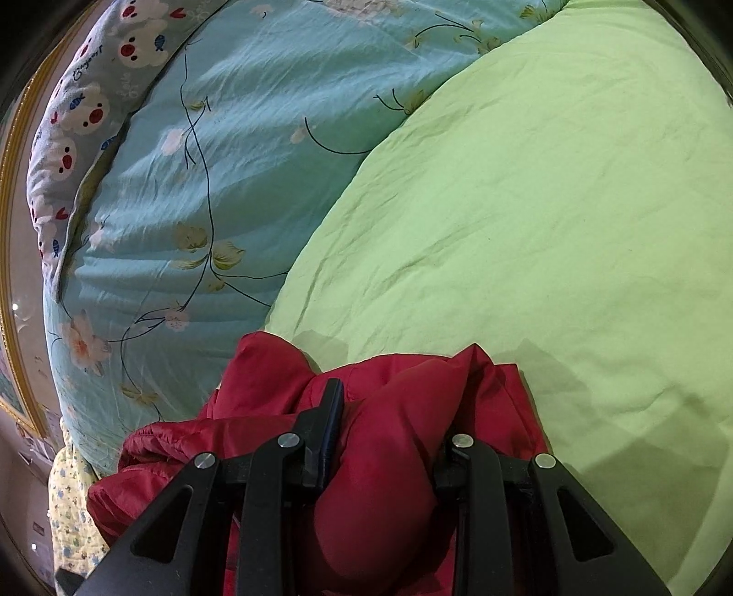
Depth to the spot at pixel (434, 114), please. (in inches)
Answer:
About 7.7 in.
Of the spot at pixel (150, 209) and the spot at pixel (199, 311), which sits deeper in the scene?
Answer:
That would be the spot at pixel (199, 311).
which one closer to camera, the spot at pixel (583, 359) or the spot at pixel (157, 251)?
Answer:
That's the spot at pixel (583, 359).
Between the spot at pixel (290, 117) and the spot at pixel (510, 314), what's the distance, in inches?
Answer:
They're about 9.3 in apart.
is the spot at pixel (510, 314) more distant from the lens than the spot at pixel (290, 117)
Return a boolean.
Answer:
False
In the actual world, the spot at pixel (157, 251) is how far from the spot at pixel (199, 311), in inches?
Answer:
Just about 3.3 in.
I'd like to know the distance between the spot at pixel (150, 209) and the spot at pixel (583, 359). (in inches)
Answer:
It comes to 13.8 in.
